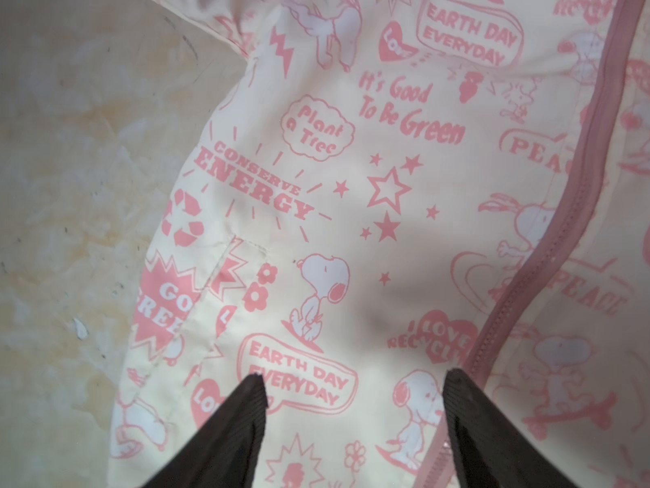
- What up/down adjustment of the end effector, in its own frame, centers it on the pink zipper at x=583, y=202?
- 4.4cm up.
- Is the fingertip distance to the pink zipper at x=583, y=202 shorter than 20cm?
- Yes.
